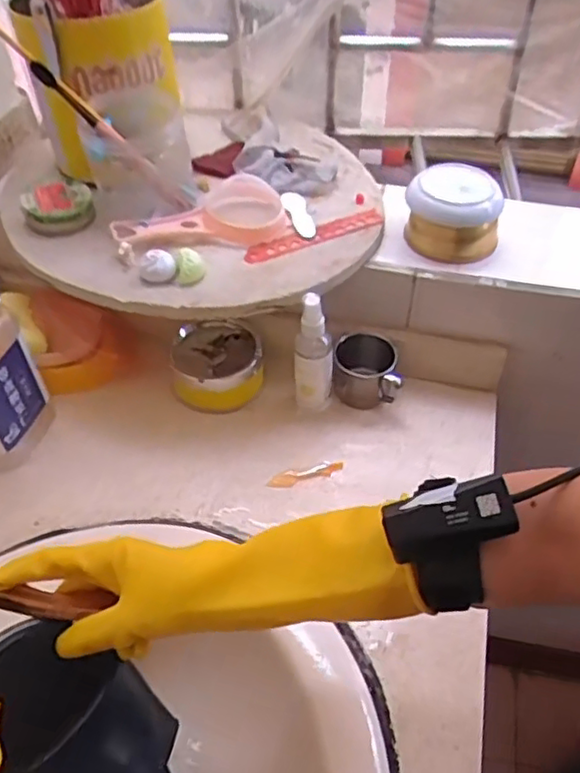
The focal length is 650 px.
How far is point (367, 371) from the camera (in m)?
0.68
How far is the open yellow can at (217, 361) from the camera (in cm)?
70.8
